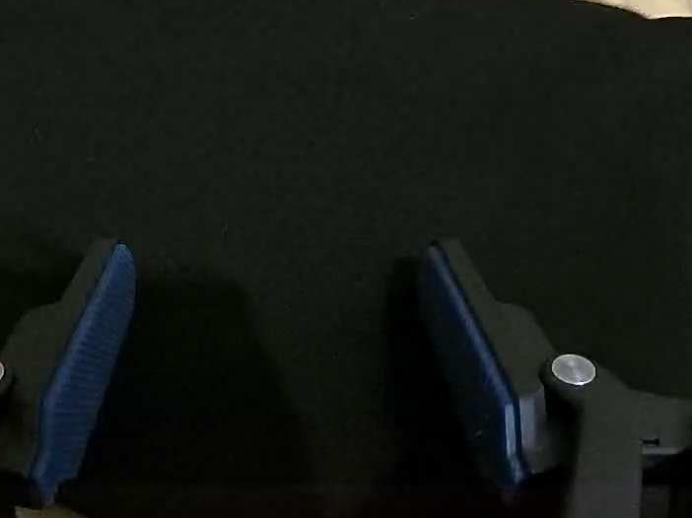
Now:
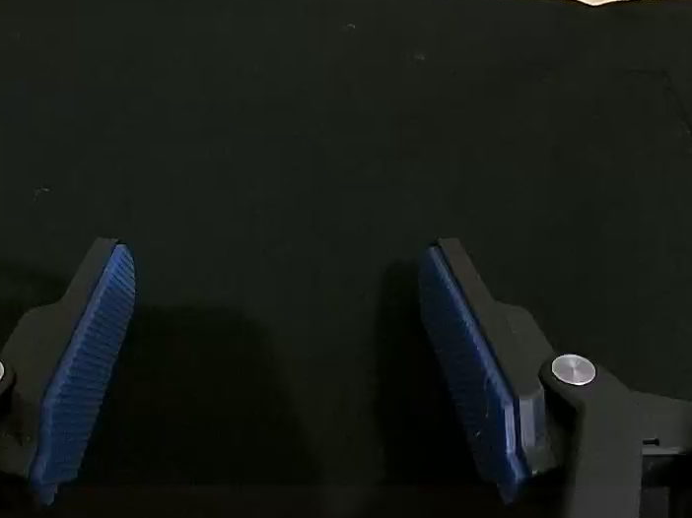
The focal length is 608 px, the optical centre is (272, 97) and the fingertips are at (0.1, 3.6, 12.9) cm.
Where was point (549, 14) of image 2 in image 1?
[603, 22]
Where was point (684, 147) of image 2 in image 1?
out of view
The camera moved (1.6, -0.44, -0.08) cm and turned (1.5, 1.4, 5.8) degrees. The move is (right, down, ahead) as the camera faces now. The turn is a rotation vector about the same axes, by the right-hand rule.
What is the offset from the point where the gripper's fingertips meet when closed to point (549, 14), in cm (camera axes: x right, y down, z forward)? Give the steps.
In image 1: (603, 22)
Lens distortion: too large to triangulate
Depth by eye ≈ 19.5 cm
Right of the camera ≈ 9.7 cm
Down from the camera ≈ -2.9 cm
Offset = (right, down, depth) − fingertips = (9.7, -2.9, 19.5) − (0.1, 3.6, 12.9) = (9.6, -6.5, 6.6) cm
Between the fingers? no
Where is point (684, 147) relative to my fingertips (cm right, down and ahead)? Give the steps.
In image 1: out of view, so can't triangulate
Depth by eye ≈ 13.7 cm
Right of the camera ≈ 11.2 cm
Down from the camera ≈ 1.3 cm
Offset = (right, down, depth) − fingertips = (11.2, 1.3, 13.7) − (0.1, 3.6, 12.9) = (11.1, -2.3, 0.8) cm
Between the fingers? no
